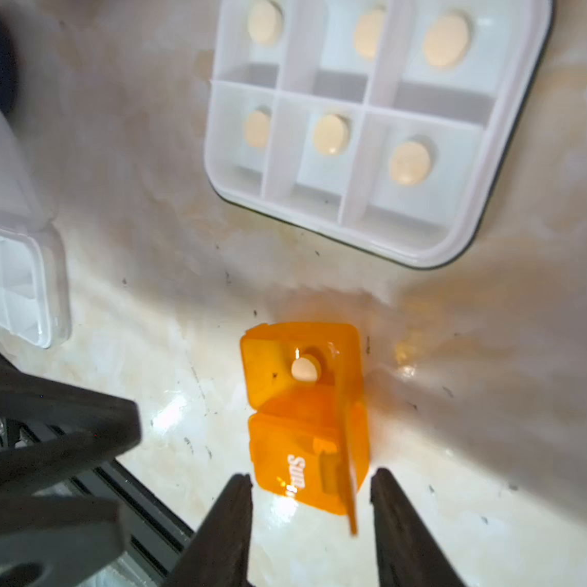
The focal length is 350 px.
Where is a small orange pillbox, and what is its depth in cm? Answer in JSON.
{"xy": [299, 442], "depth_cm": 11.7}
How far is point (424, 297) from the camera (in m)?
0.113
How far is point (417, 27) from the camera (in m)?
0.093
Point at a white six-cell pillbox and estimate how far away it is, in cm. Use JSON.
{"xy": [369, 102], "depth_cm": 9.1}
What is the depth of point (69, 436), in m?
0.111
